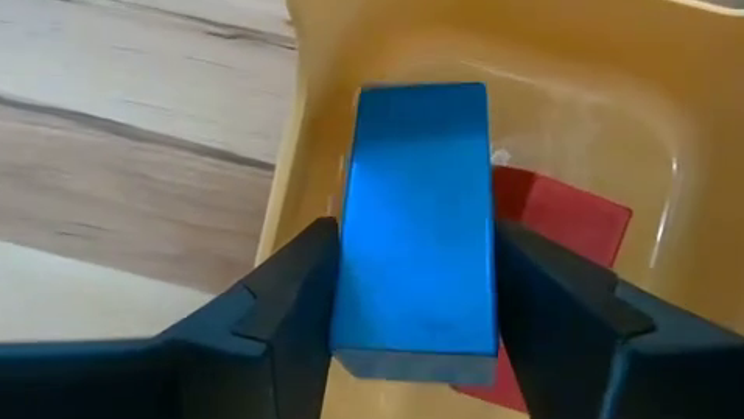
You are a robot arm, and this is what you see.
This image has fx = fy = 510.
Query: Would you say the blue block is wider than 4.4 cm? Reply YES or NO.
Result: NO
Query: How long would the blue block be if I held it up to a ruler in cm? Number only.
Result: 5.8
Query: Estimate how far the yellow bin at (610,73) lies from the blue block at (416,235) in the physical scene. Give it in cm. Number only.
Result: 9.7
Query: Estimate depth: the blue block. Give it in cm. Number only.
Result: 9.2
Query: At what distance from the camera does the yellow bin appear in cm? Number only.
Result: 15.3
